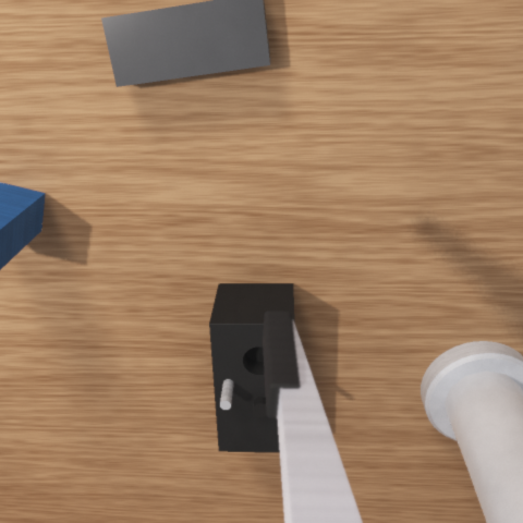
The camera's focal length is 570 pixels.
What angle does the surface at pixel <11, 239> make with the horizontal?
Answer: about 90°
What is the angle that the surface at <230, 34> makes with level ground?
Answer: about 0°
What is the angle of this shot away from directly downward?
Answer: about 25°
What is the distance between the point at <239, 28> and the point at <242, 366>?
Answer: about 9 inches
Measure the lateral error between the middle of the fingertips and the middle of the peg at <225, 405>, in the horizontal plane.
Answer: about 7 inches
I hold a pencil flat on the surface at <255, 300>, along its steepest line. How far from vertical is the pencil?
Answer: about 0°
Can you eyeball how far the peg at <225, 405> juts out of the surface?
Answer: about 1 inch
